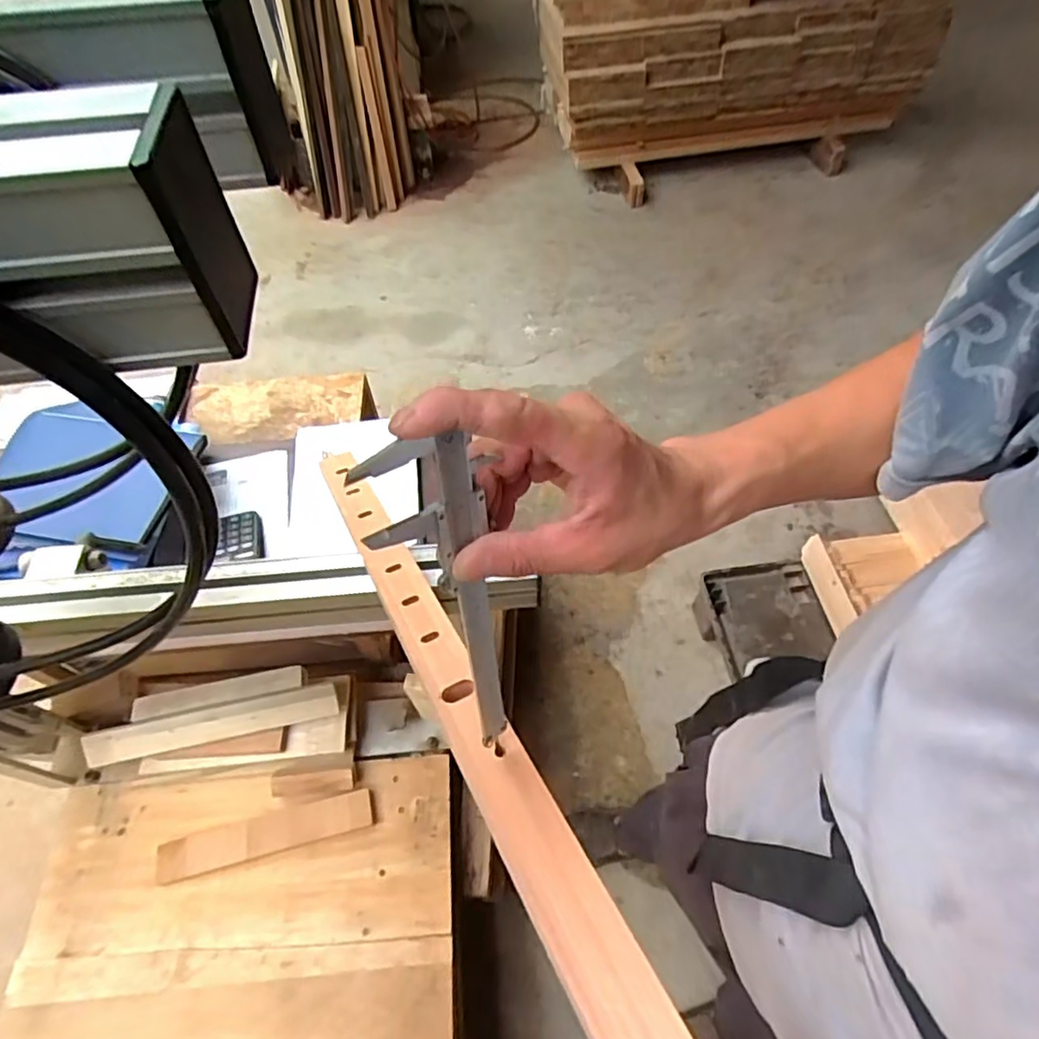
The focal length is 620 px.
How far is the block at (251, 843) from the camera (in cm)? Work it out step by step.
Endpoints: (155, 866), (372, 804)
Real span ~ 38.7 cm
Span in the image = sqrt((372 - 155)**2 + (866 - 804)**2) = 226 px
Distance = focal length * real span / span in the image = 620 * 38.7 / 226 = 106.2 cm
